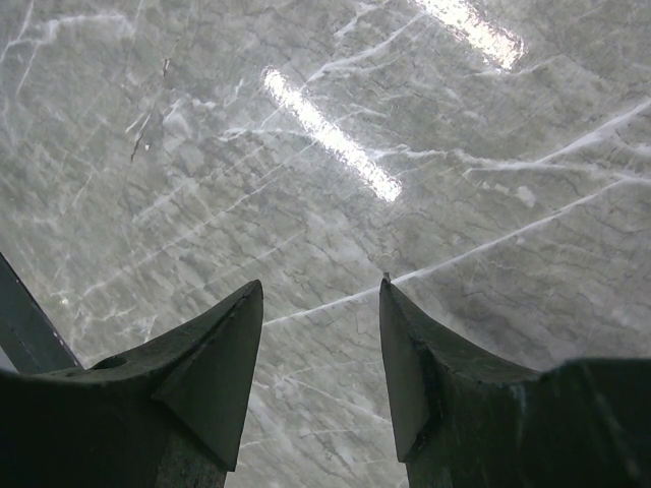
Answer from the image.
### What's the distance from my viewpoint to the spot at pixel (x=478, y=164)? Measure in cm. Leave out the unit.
16.6

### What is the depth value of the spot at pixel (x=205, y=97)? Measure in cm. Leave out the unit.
23.0

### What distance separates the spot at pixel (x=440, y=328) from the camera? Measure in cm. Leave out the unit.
9.9

